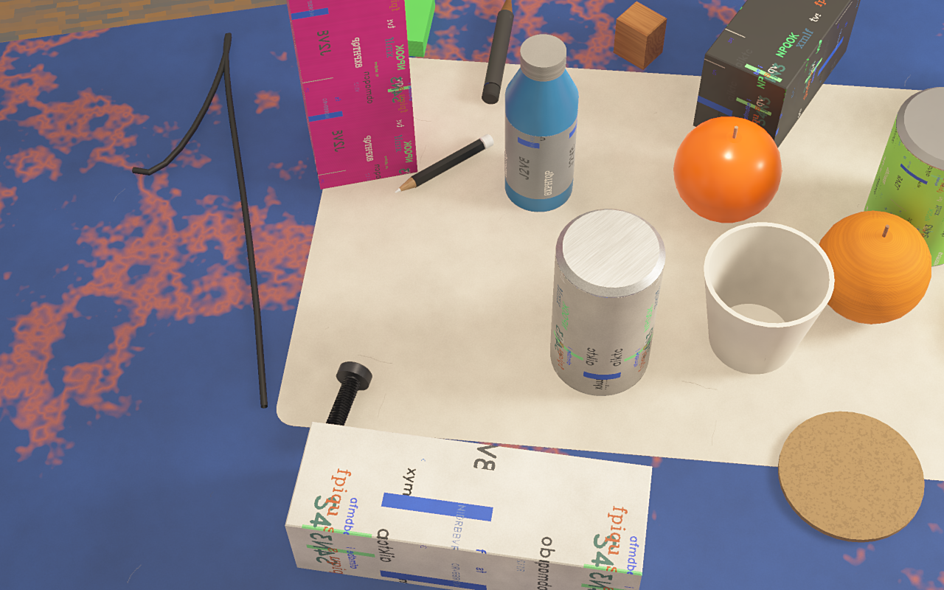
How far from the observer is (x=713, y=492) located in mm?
872

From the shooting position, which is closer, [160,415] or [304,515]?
[304,515]

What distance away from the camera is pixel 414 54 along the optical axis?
1.09 m

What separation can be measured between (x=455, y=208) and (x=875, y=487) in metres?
0.35

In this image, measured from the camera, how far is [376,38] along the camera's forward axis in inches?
35.65

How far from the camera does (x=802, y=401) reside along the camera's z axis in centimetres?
90.8

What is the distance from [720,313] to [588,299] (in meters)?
0.10

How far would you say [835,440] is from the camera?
2.909ft

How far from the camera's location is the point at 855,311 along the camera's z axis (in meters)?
0.91

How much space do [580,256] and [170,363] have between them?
296mm

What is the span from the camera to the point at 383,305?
0.96 meters

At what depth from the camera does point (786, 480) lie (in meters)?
0.87

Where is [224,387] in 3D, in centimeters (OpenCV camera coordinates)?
(-16.4, 6.1, 92.2)

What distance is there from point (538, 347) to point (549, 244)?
87 millimetres

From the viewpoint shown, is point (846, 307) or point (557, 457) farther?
point (846, 307)

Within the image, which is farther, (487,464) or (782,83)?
(782,83)

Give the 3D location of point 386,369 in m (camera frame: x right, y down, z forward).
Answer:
(-0.057, 0.050, 0.928)
